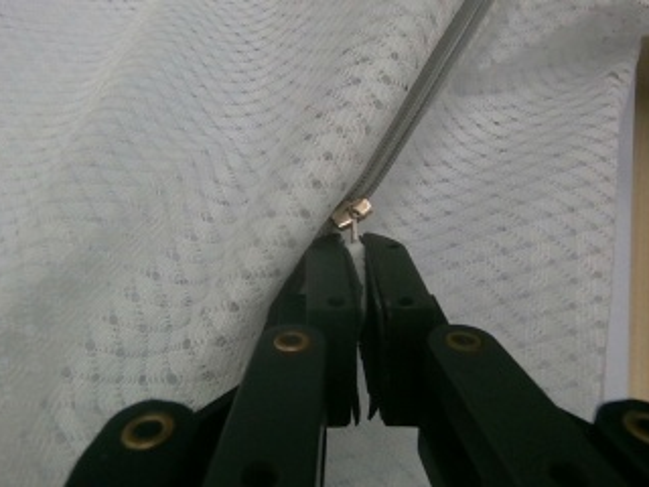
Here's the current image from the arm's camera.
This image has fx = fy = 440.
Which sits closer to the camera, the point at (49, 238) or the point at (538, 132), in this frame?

The point at (49, 238).

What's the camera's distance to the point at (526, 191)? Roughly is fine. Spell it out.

Sixteen centimetres.

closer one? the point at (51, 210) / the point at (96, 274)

The point at (96, 274).

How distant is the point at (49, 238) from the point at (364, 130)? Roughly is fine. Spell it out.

Ten centimetres.

